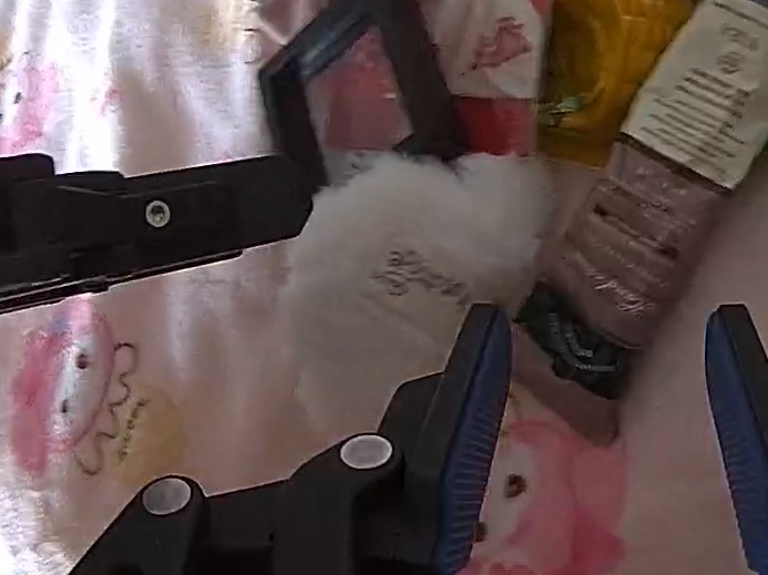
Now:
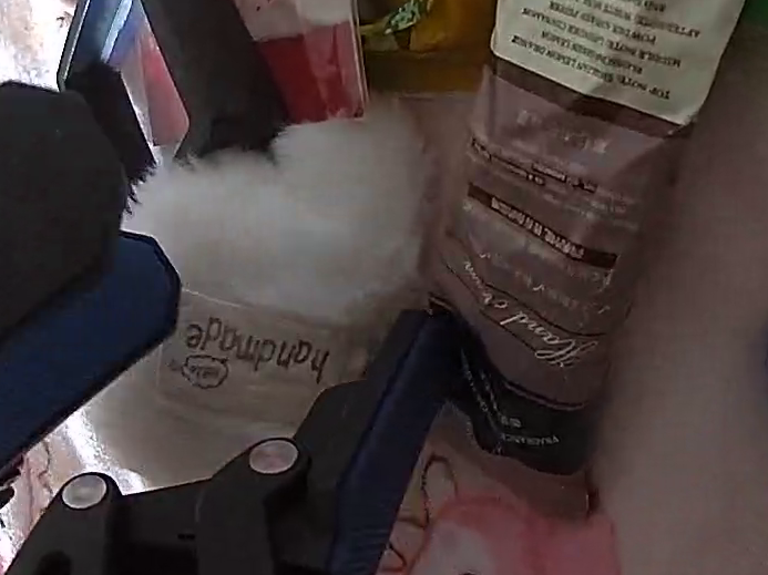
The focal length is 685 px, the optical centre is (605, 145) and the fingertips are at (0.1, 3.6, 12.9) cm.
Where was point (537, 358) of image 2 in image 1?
[618, 309]
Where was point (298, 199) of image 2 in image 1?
[470, 197]
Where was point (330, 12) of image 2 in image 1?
[519, 90]
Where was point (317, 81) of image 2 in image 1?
[499, 129]
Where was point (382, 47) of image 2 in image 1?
[543, 120]
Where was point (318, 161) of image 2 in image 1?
[487, 178]
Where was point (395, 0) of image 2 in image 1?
[555, 93]
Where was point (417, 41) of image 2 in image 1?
[566, 122]
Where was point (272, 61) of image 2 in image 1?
[462, 109]
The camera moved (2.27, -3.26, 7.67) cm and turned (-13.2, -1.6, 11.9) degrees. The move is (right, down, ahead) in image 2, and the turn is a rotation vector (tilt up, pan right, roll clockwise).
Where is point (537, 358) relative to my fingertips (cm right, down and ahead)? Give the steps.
Match in image 1: (618, 309)
Lens distortion: small
With the camera's turn undone = (618, 309) rotated by (13.2, 1.6, -11.9) degrees = (653, 141)
Parallax in y = 141 - 358 = -217 px
Pixels from centre = 141 - 145 = -4 px
Depth = (focal length × move down - pixels from centre × move ahead) / parallax = (685 × (-3.26) - (-4) × 7.67) / (-217) = (-2233.1 - (-30.68)) / (-217) = -2202.42 / (-217) = 10.1 cm
Right of the camera ≈ -1.0 cm
Down from the camera ≈ 3.3 cm
From the fingertips = (right, down, depth) - fingertips = (-1.0, 3.3, 10.1) - (0.1, 3.6, 12.9) = (-1.1, -0.3, -2.8) cm
Would closing now pinch that exact spot? maybe
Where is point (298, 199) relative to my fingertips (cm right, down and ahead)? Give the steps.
Match in image 1: (470, 197)
Lens distortion: too large to triangulate
Depth ≈ 11.6 cm
Right of the camera ≈ -5.6 cm
Down from the camera ≈ 1.0 cm
From the fingertips = (right, down, depth) - fingertips = (-5.6, 1.0, 11.6) - (0.1, 3.6, 12.9) = (-5.7, -2.6, -1.3) cm
Would closing now pinch that exact spot? no
